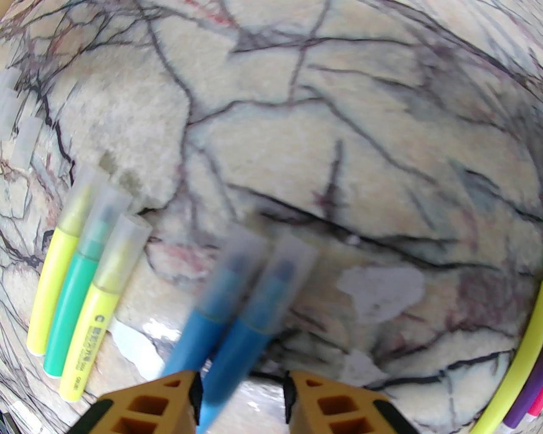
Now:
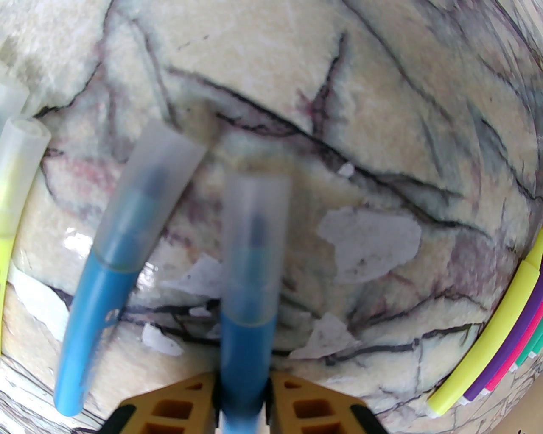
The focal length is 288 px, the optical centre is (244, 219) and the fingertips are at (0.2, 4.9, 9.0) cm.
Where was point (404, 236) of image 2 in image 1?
[409, 282]
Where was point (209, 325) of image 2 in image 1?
[265, 361]
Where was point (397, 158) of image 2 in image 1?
[391, 224]
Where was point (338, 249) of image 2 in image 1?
[355, 298]
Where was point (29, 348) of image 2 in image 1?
[114, 385]
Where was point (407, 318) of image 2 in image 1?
[427, 352]
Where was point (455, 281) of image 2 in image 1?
[468, 314]
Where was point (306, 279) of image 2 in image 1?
[334, 322]
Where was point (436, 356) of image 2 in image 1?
[467, 386]
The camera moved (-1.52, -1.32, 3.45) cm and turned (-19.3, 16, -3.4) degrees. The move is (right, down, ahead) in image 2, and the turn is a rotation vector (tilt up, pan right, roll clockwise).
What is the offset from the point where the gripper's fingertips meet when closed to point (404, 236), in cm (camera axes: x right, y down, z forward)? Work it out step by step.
In image 1: (409, 282)
Lens distortion: small
Without the rotation = (409, 282) rotated by (19.3, -16, 3.4) degrees = (312, 188)
Shift in x = 312 - 404 = -92 px
Pixels from centre = 312 - 244 = 68 px
Depth = (focal length × move right - pixels from centre × move ahead) / shift = (288 × (-1.52) - 68 × 3.45) / (-92) = (-437.76 - 234.6) / (-92) = -672.36 / (-92) = 7.3 cm
Right of the camera ≈ 4.7 cm
Down from the camera ≈ 0.5 cm
From the fingertips = (right, down, depth) - fingertips = (4.7, 0.5, 7.3) - (0.2, 4.9, 9.0) = (4.5, -4.4, -1.7) cm
Between the fingers? no
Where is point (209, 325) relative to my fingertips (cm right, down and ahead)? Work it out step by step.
In image 1: (265, 361)
Lens distortion: too large to triangulate
Depth by eye ≈ 8.3 cm
Right of the camera ≈ -1.1 cm
Down from the camera ≈ 3.3 cm
From the fingertips = (right, down, depth) - fingertips = (-1.1, 3.3, 8.3) - (0.2, 4.9, 9.0) = (-1.3, -1.6, -0.7) cm
Between the fingers? maybe
